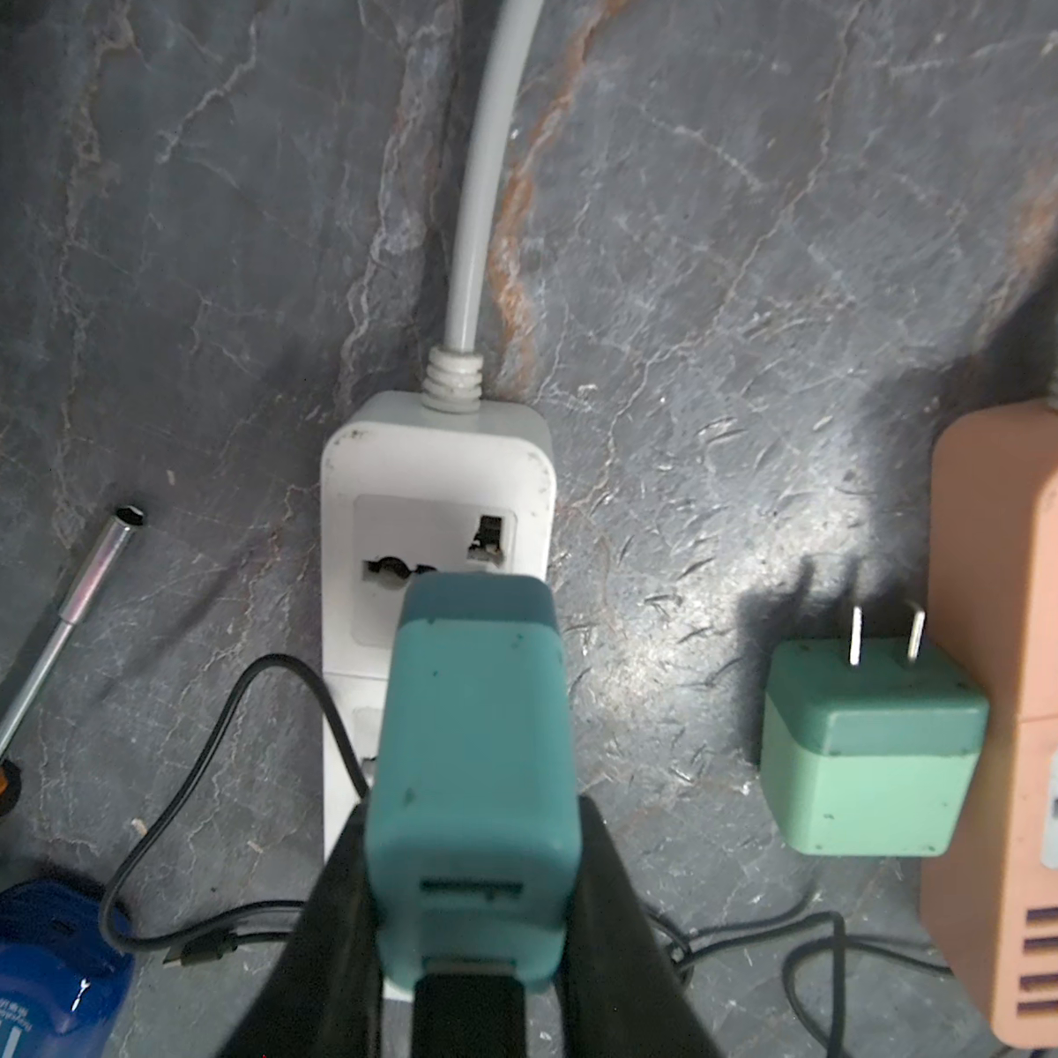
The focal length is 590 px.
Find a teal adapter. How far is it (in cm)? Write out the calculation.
Position in the image: (473, 828)
Edges: (376, 780), (577, 780)
Apparent span = 577 - 376 = 201 px
Actual span ≈ 2.8 cm
Distance from the camera = focal length × actual span / apparent span = 590 × 2.8 / 201 = 8.2 cm
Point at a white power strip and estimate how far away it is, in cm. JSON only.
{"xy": [437, 487], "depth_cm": 12.2}
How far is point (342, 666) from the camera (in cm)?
14.0
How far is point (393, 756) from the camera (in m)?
0.085
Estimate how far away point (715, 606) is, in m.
0.158
